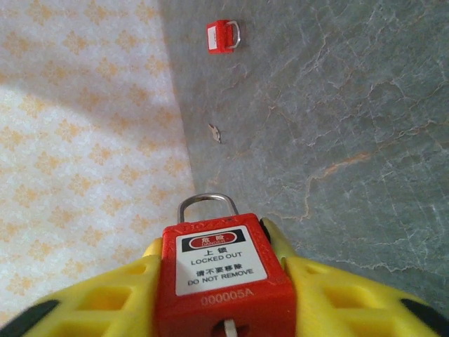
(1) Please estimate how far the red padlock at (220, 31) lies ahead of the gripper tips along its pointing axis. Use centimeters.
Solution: 31.9 centimeters.
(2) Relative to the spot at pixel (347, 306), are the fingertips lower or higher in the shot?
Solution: Higher.
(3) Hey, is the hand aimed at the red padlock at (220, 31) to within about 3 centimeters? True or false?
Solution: False.
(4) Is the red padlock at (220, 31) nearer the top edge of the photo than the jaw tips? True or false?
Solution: True.
